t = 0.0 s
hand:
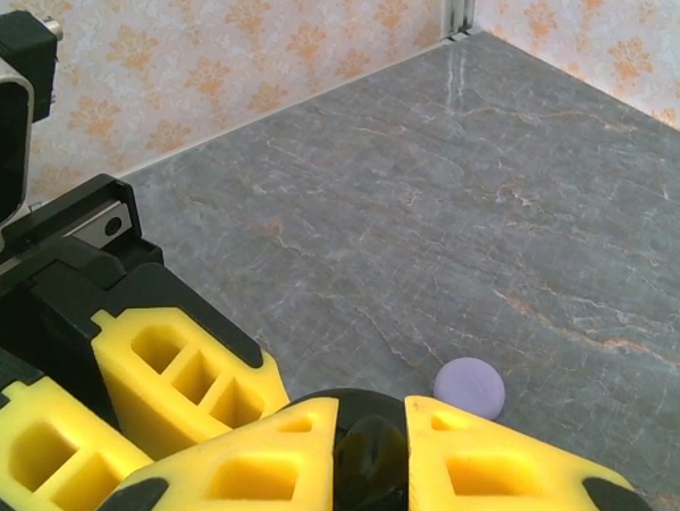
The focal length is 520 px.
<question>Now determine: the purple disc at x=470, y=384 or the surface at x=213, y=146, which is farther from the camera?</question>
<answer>The surface at x=213, y=146</answer>
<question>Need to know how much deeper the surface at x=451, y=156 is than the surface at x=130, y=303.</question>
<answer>About 42.6 centimetres</answer>
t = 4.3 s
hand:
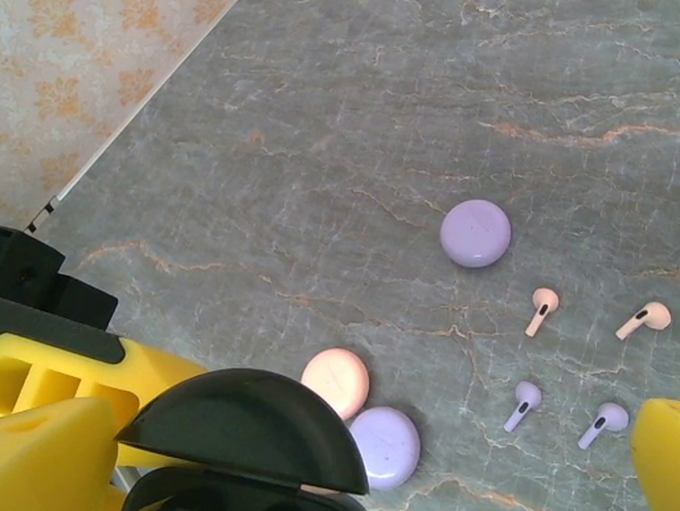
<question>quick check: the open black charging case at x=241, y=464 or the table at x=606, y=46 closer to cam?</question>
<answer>The open black charging case</answer>
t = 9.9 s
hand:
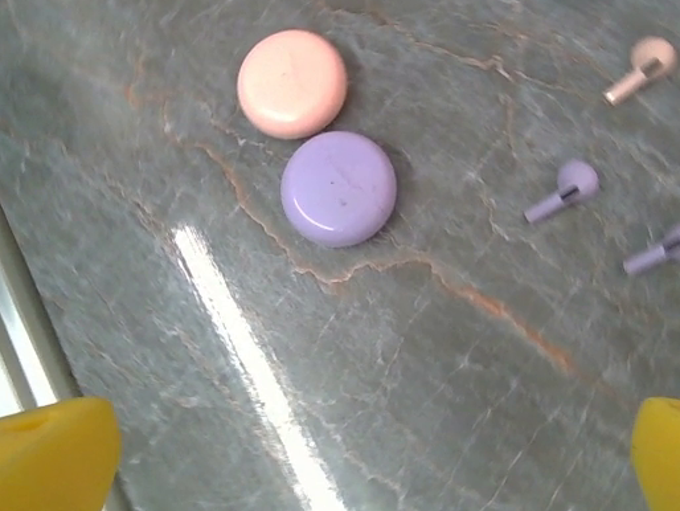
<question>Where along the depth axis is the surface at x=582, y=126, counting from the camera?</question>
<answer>About 21.1 centimetres</answer>
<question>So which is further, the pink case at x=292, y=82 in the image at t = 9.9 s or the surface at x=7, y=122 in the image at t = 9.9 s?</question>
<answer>The surface at x=7, y=122 in the image at t = 9.9 s</answer>
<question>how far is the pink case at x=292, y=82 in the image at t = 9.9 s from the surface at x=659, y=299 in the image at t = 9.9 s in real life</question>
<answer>About 17.6 centimetres</answer>
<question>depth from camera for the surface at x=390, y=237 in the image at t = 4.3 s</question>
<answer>About 40.3 centimetres</answer>
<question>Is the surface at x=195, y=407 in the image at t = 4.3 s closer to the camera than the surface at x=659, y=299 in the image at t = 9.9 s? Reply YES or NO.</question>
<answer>YES</answer>
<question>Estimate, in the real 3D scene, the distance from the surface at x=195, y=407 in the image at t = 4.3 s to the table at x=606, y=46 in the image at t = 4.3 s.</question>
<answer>About 41.8 centimetres</answer>
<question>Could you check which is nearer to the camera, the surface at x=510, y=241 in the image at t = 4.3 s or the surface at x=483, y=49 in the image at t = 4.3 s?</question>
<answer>The surface at x=510, y=241 in the image at t = 4.3 s</answer>
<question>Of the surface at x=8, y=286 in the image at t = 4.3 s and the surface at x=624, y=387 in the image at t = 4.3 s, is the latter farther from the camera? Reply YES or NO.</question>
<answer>YES</answer>
